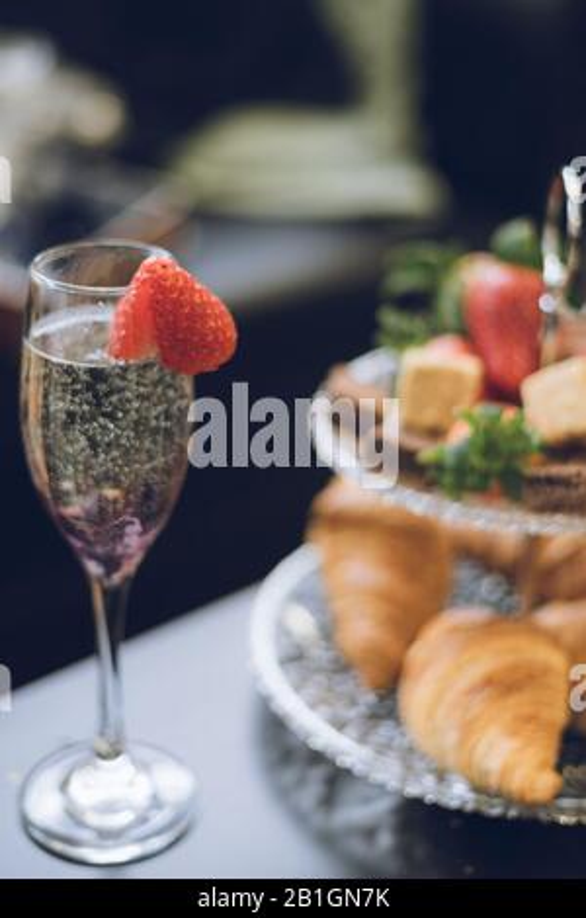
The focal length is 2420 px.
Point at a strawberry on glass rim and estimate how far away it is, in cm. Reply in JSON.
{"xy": [172, 321], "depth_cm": 74.5}
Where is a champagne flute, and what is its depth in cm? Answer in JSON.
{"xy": [110, 534], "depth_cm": 78.1}
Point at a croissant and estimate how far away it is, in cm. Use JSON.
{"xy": [377, 577], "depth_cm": 87.9}
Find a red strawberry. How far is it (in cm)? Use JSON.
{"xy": [502, 319], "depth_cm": 89.4}
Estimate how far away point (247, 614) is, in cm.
92.8
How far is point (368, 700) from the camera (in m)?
0.861
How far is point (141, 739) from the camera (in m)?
0.847
